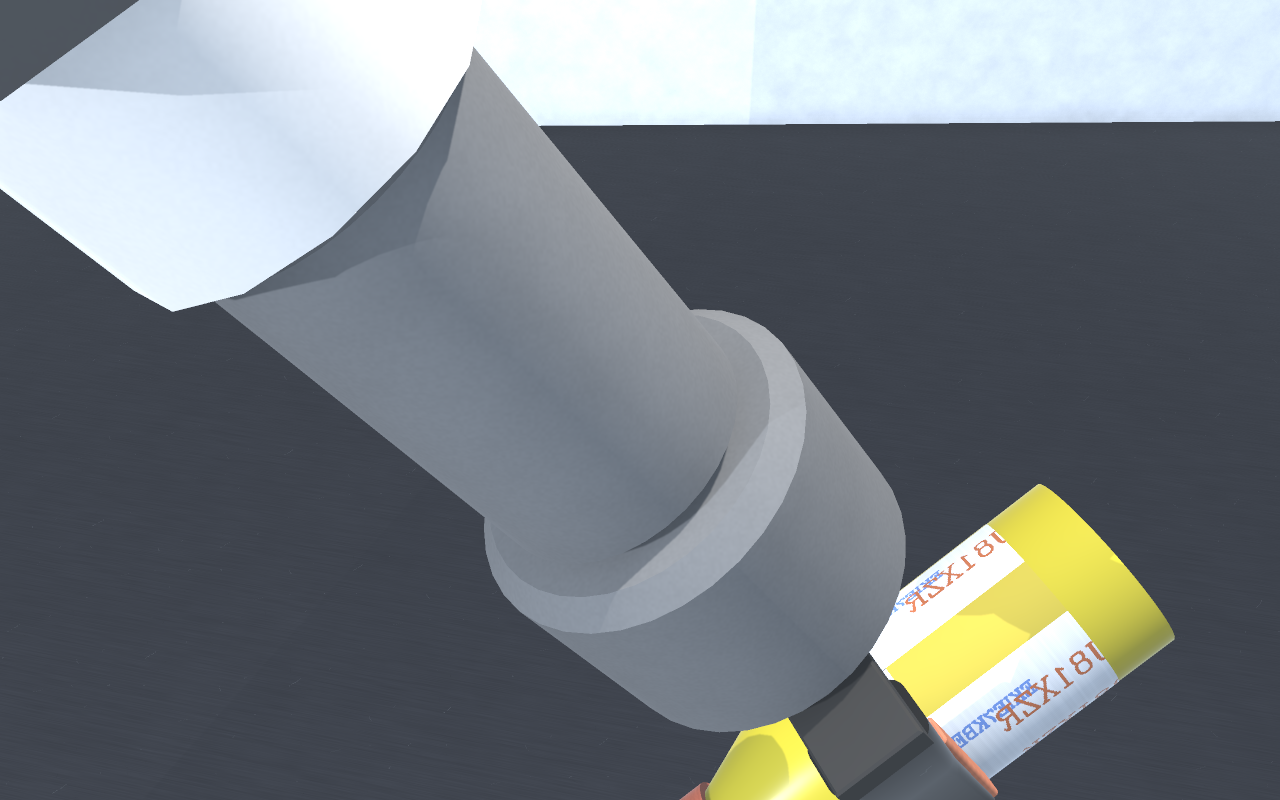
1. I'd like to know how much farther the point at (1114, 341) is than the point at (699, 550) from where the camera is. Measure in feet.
5.1ft
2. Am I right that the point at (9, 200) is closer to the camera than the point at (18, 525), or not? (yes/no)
No
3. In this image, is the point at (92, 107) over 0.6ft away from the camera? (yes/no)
No
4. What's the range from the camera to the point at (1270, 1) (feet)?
6.9ft
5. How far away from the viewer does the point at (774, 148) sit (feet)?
7.2ft
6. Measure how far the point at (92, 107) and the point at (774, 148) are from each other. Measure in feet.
7.0ft
